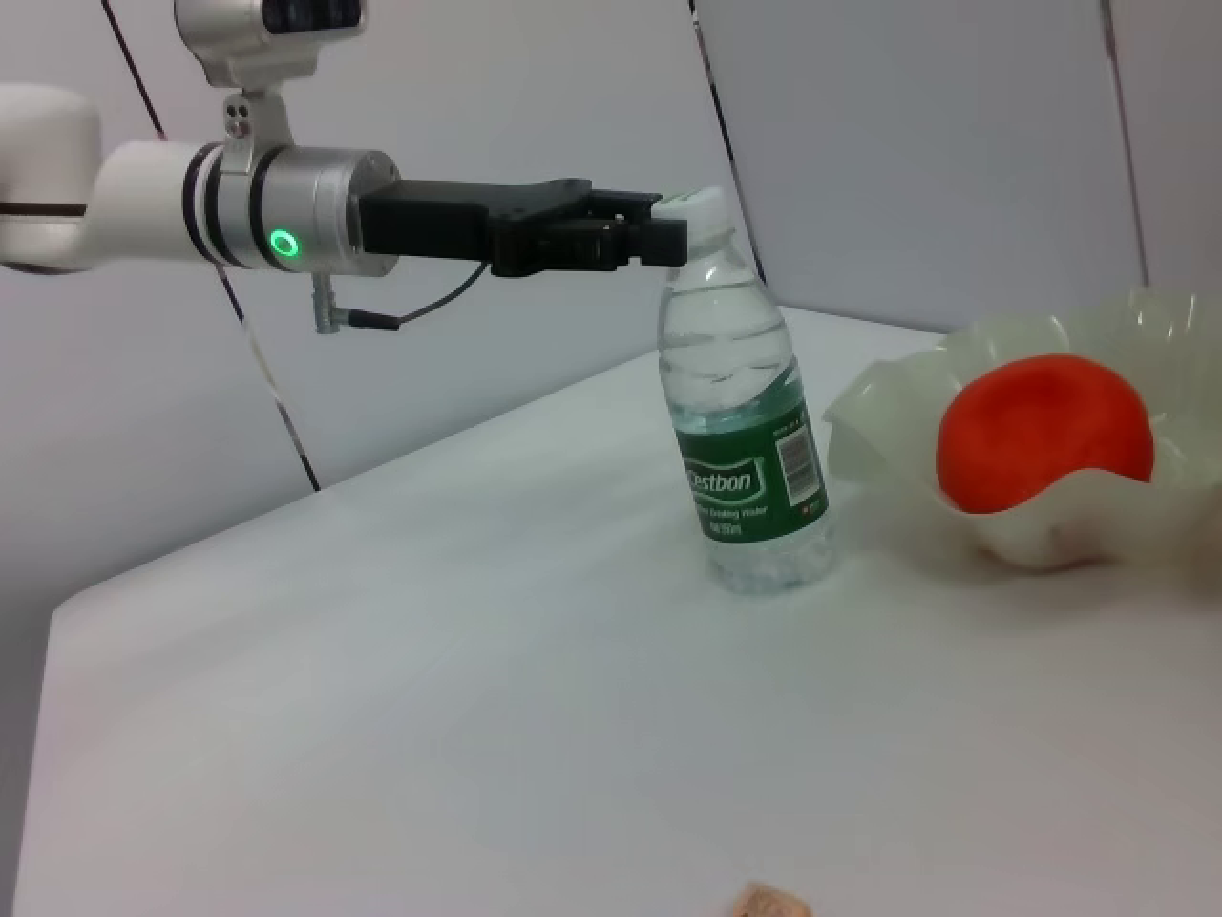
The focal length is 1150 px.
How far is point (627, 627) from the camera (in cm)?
53.8
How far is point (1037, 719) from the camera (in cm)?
39.1
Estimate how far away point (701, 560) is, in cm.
57.8
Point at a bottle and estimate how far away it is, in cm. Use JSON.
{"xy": [732, 381], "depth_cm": 48.8}
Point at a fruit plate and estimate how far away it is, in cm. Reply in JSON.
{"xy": [1159, 339], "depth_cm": 56.6}
